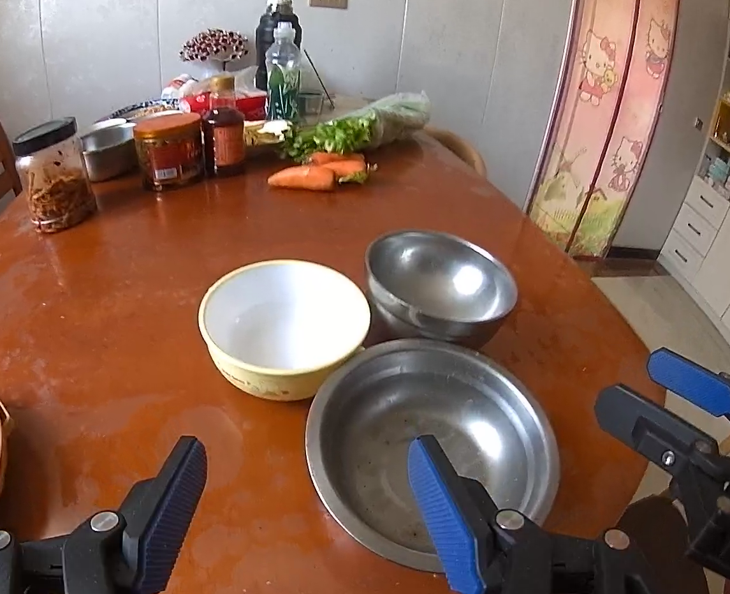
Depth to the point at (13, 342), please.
24.5 cm
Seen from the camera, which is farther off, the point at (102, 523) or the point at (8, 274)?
the point at (8, 274)
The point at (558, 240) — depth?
202.0 cm
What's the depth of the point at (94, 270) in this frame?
33.6 cm
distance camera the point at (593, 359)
33.3 cm
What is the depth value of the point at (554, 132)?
155.0 cm
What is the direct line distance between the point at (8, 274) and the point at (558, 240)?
229.7 cm
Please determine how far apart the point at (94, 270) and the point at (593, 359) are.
51.1 cm
